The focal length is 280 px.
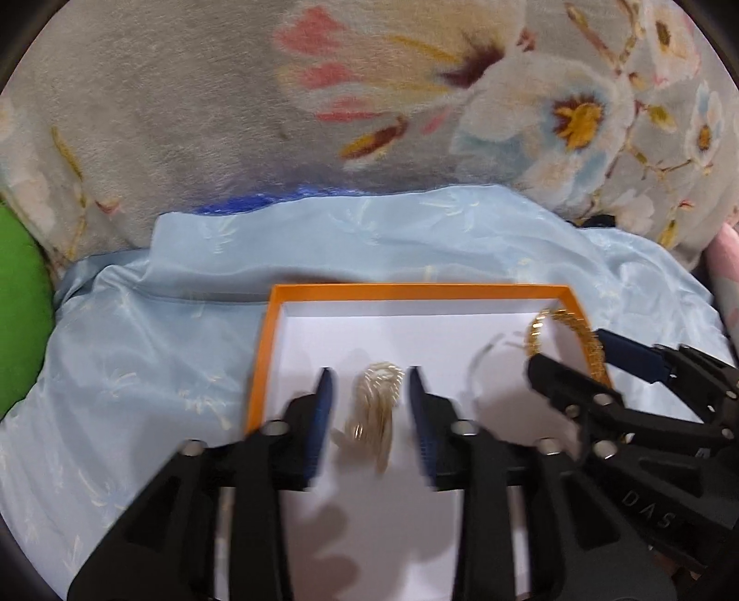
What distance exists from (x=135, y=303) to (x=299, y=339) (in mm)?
150

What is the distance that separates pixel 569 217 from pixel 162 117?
0.44 m

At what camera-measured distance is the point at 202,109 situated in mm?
147

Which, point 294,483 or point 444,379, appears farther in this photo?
point 444,379

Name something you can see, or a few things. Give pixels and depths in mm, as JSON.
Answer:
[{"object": "orange box", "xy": [416, 292], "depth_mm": 173}, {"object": "flowered blanket", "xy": [184, 115], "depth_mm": 146}]

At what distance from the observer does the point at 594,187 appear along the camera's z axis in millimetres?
247

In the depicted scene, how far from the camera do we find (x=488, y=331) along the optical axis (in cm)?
18.2

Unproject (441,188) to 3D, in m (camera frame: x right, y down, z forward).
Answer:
(0.060, -0.093, 0.220)

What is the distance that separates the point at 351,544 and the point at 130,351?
0.670 ft

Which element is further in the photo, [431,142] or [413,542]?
[431,142]

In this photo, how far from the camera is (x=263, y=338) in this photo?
0.15m

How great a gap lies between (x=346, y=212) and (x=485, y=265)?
0.11m

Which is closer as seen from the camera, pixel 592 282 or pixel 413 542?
pixel 413 542

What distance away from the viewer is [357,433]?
145 millimetres

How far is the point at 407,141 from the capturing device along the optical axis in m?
0.20

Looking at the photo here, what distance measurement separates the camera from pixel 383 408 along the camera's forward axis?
145 mm

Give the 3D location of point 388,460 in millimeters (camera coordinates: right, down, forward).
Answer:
(10, 87, 137)

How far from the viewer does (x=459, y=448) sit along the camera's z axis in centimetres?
7.0
